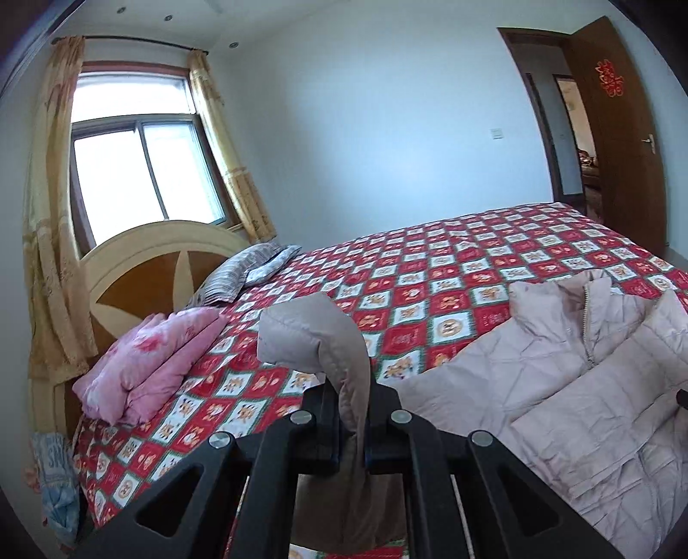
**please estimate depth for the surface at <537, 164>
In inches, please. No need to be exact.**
65 in

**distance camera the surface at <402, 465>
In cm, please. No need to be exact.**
6 cm

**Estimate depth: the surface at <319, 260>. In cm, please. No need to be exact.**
134 cm

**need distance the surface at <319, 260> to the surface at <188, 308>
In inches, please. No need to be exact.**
30 in

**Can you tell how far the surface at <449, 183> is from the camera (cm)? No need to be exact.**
197 cm

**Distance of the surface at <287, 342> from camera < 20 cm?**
yes

